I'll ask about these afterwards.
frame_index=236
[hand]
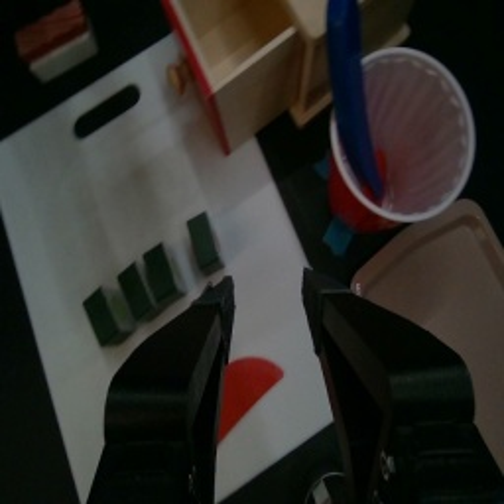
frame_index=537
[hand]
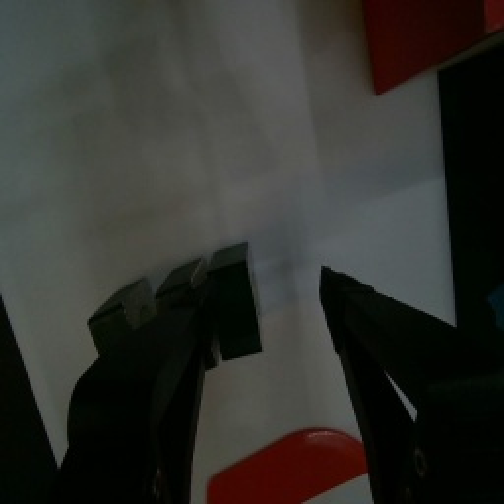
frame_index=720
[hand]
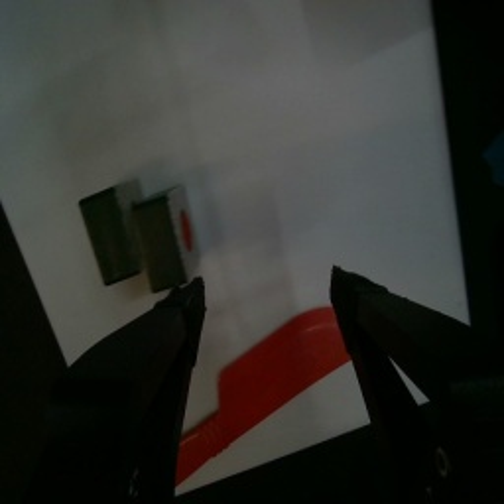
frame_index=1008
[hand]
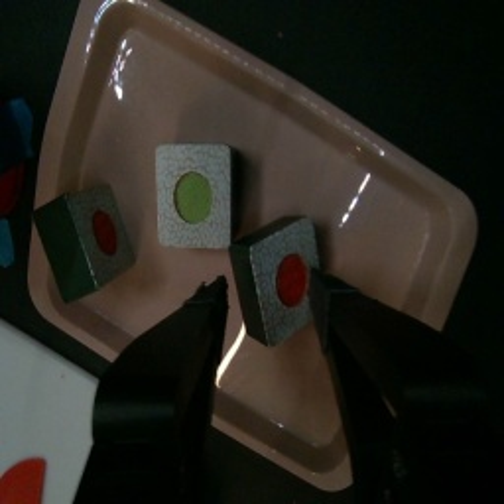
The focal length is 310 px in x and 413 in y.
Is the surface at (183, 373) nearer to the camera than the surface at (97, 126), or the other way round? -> The surface at (183, 373) is closer.
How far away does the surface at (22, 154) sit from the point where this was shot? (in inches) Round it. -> Maybe 7 inches.
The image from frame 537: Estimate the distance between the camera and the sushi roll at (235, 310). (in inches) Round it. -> 6 inches or so.
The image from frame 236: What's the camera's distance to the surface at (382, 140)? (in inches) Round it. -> 11 inches.
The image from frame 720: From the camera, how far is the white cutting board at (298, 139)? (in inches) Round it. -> That's 7 inches.
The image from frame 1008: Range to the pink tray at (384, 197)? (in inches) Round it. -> Looks like 6 inches.
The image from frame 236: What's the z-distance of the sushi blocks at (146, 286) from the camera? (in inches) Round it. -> Roughly 12 inches from the viewpoint.
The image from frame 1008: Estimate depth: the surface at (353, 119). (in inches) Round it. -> The surface at (353, 119) sits about 6 inches away.
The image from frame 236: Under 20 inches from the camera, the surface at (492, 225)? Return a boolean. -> true
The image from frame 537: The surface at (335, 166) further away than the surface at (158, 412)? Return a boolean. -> true
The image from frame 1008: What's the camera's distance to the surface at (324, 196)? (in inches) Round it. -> Around 6 inches.
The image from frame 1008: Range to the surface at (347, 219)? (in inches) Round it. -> The camera is 6 inches from the surface at (347, 219).
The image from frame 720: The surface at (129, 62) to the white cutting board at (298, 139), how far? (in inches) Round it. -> It's about 4 inches.
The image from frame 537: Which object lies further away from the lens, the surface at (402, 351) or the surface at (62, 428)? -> The farther one is the surface at (62, 428).
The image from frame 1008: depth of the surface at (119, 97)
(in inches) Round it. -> The camera is 6 inches from the surface at (119, 97).
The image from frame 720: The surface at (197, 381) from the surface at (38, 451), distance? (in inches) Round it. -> My estimate is 5 inches.
